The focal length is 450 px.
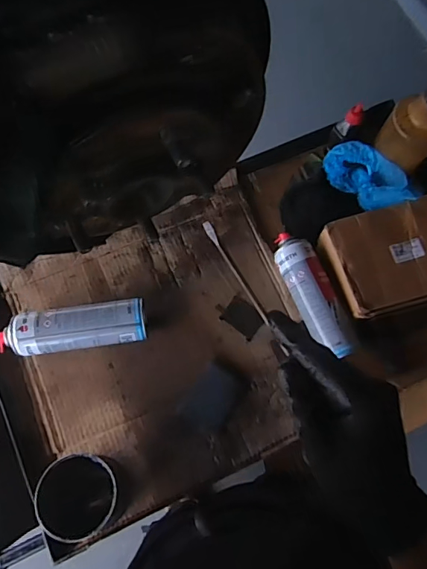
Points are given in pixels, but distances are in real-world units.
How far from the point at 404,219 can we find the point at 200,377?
41.7 cm

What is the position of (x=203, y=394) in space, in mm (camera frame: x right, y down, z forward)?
(-16, 174, 715)

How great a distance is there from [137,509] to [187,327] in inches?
10.93

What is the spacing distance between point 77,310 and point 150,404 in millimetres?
185

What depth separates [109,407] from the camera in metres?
0.70

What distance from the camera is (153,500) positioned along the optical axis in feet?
2.17

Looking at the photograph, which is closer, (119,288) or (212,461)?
(212,461)

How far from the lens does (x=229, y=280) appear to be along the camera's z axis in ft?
2.54

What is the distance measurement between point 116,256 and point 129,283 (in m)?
0.05

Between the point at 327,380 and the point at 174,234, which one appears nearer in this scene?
the point at 327,380

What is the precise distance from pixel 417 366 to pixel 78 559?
3.956ft

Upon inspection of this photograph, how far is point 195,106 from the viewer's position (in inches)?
12.75

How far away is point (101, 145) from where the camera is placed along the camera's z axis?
0.30 metres

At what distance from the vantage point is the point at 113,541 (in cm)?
139.7

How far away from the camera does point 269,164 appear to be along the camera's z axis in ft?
2.72

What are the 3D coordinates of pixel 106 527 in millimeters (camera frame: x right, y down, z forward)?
(-152, 344, 641)

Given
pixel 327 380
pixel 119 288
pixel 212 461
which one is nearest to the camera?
pixel 327 380

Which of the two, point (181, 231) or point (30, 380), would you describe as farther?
point (181, 231)

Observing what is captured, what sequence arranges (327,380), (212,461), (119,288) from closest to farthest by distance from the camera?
(327,380), (212,461), (119,288)

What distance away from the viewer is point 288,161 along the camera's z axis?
0.83 metres

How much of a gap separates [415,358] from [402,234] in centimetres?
19.8

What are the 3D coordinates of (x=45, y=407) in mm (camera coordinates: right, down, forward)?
(-259, 189, 698)

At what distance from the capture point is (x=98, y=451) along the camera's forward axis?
684 millimetres
